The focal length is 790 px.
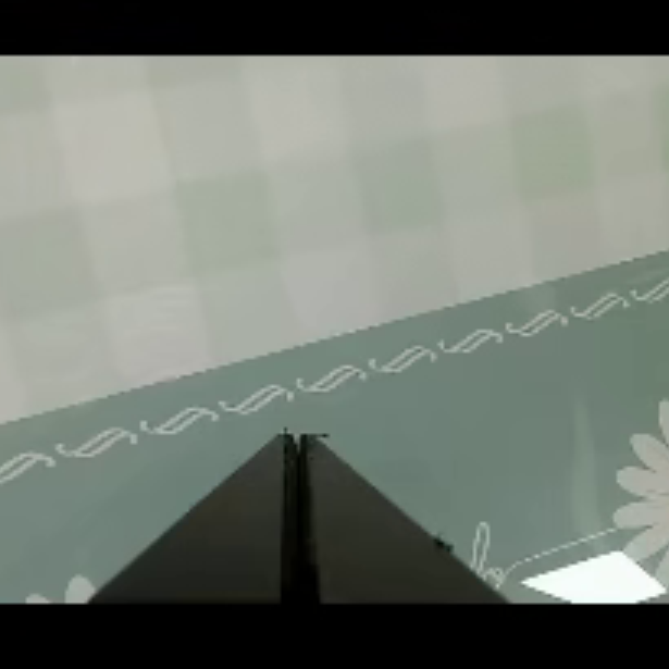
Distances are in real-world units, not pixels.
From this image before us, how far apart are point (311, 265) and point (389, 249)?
0.037m

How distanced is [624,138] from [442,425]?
0.538ft

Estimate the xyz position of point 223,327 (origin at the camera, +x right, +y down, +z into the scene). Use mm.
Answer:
(-48, -3, 336)

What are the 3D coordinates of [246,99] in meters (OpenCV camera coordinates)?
(-0.037, -0.098, 0.328)

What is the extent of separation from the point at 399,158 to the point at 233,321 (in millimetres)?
104

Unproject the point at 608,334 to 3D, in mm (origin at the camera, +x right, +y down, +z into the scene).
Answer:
(136, 0, 394)

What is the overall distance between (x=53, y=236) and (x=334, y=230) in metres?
0.118

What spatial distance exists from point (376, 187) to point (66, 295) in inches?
5.54

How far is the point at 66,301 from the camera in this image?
316 mm

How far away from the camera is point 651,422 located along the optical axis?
0.407 meters

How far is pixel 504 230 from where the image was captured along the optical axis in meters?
0.370

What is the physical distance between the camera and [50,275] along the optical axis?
31.3 cm

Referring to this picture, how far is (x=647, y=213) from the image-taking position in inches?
15.43

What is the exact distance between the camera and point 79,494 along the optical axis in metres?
0.326

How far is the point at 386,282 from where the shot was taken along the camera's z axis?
356 millimetres

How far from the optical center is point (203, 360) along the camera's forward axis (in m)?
0.335

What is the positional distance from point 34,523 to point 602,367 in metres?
0.275

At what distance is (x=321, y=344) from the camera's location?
13.80 inches
